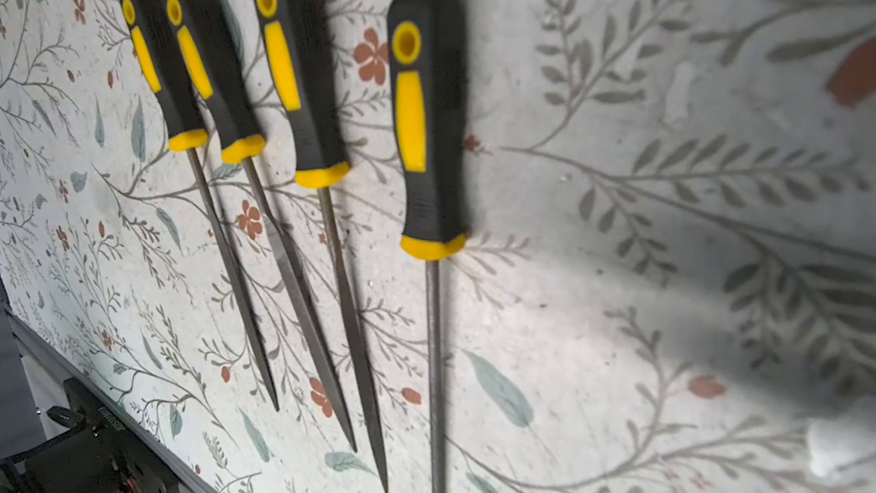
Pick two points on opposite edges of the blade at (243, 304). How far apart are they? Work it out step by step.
Actual size ≈ 11.3 cm
Edge pixels: (194, 150), (277, 409)
Size in the image = sqrt((277 - 194)^2 + (409 - 150)^2) = 272 px
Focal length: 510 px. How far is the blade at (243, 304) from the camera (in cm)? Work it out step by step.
Distance from the camera = focal length * actual size / size in the image = 510 * 11.3 / 272 = 21.2 cm
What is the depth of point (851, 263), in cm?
8.9
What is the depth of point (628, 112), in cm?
10.5
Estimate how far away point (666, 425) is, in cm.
12.0
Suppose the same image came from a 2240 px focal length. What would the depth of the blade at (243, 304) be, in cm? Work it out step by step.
Distance from the camera = focal length * actual size / size in the image = 2240 * 11.3 / 272 = 93.1 cm
